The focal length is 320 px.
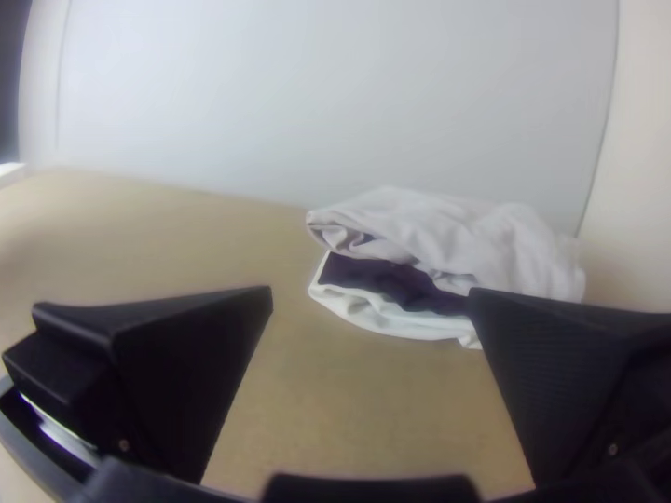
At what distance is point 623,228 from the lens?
21.06 inches

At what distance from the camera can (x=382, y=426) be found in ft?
0.684

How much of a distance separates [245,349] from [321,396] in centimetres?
16.3

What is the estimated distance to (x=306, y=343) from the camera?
283 mm

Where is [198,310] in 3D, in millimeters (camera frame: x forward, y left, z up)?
(70, 32, -15)

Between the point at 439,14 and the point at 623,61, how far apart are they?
1.677 feet

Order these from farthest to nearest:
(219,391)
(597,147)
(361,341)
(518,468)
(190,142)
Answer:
1. (190,142)
2. (597,147)
3. (361,341)
4. (518,468)
5. (219,391)

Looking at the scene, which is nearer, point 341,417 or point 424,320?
point 341,417

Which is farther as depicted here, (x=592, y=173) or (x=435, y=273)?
(x=592, y=173)

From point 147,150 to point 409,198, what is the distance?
2.654 ft

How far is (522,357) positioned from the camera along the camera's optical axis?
2.81 inches

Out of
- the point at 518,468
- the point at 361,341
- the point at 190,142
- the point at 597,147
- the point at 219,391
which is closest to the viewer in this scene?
the point at 219,391

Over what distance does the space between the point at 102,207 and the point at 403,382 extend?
565 millimetres

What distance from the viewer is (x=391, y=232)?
1.017ft

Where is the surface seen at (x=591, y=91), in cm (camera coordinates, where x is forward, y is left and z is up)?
(51.6, -61.4, 37.4)

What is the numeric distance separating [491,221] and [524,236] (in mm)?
42

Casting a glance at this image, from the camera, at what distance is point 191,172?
0.804 meters

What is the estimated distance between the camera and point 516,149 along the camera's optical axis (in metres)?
0.626

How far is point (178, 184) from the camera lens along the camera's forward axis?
2.726ft

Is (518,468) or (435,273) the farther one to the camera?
(435,273)

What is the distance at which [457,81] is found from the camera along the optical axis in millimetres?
587

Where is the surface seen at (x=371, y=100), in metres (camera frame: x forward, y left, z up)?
(0.642, -0.074, 0.330)

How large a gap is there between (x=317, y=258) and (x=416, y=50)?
50.0cm
